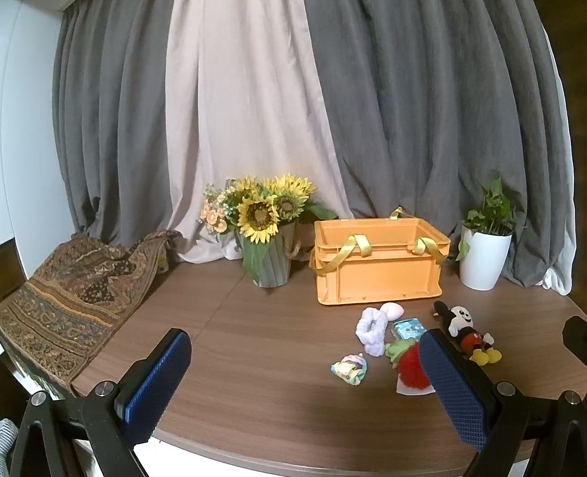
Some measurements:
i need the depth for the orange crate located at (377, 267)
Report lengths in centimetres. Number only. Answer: 55.2
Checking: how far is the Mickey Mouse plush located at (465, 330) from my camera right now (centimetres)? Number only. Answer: 39.8
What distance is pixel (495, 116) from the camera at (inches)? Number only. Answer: 20.0
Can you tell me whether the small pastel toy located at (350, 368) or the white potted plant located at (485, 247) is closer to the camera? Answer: small pastel toy
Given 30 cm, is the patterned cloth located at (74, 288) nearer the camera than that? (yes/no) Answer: No.
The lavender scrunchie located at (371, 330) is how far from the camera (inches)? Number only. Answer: 16.7
